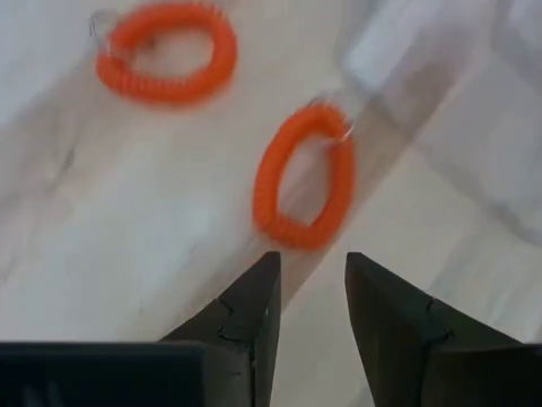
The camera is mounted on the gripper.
Question: Where along the depth axis is the spot at pixel (539, 355), counting from the camera?
a) 147 millimeters b) 36 millimeters c) 73 millimeters d) 18 millimeters
Answer: b

Question: Checking: how far is the spot at pixel (326, 235) from my camera right now?
a) 151 millimeters b) 329 millimeters c) 69 millimeters
Answer: a

Question: camera to the spot at pixel (260, 97) distance pls
a) 160 millimeters b) 624 millimeters c) 316 millimeters d) 81 millimeters
Answer: a

